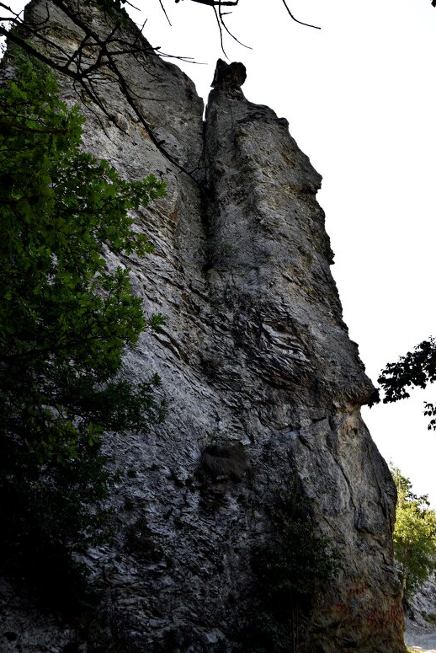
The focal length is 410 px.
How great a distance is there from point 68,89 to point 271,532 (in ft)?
50.1

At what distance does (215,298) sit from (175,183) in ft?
18.2

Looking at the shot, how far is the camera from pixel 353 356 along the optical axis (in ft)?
45.6

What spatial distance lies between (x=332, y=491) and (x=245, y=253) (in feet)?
28.0

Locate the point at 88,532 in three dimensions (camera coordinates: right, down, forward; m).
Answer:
(-1.90, 3.03, 6.07)

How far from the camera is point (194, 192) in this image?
18405 mm

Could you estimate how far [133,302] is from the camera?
5034 mm

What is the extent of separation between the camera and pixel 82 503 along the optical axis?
24.3 feet

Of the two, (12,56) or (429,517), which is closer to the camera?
(12,56)

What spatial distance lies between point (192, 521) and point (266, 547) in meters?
1.76

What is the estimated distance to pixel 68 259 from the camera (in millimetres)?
4695

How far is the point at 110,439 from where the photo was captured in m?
8.86

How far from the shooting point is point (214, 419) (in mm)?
11456

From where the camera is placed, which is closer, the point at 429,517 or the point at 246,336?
the point at 246,336

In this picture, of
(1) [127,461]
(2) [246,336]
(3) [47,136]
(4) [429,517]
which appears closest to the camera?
(3) [47,136]

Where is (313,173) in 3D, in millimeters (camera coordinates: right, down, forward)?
(4512, -7202, 19456)

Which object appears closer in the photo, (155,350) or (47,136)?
(47,136)

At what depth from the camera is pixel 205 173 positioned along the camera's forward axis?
19263 millimetres

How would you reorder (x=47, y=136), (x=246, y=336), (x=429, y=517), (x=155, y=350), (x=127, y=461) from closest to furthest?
(x=47, y=136) → (x=127, y=461) → (x=155, y=350) → (x=246, y=336) → (x=429, y=517)

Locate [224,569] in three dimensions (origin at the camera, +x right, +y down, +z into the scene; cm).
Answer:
(14, 525, 894)

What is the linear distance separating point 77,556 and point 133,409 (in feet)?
9.39

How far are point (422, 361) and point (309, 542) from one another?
514 centimetres

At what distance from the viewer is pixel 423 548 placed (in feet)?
84.3
